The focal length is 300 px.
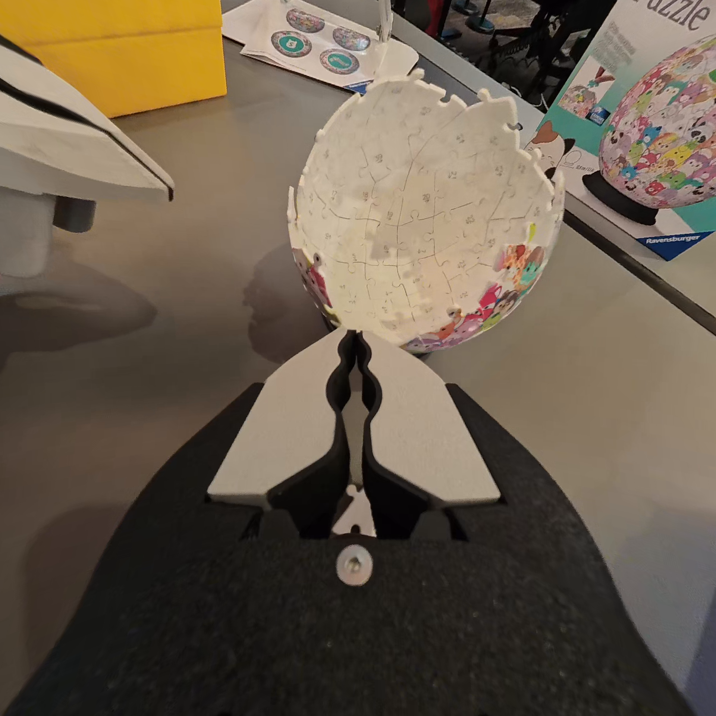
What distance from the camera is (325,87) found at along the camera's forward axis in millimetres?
338

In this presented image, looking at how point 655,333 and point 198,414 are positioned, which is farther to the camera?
point 655,333

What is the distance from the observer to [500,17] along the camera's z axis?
8.322 ft

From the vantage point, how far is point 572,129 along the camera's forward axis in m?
0.299

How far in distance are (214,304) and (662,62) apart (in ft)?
1.288

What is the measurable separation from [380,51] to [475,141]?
0.347 metres

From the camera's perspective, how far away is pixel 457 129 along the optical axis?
14.9 cm

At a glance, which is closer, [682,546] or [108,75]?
[682,546]

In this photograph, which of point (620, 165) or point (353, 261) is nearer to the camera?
point (353, 261)

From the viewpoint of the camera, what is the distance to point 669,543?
179 mm

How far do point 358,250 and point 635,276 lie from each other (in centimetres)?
29.0

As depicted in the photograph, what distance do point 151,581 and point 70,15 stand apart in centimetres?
33.1

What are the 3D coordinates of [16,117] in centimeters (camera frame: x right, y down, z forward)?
(-9.4, -6.6, 8.3)

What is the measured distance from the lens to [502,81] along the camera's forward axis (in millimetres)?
1989

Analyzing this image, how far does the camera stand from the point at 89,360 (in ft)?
0.548

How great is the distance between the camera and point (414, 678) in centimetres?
3.9

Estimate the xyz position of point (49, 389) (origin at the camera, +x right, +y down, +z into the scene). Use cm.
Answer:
(-16.1, 1.6, 15.7)
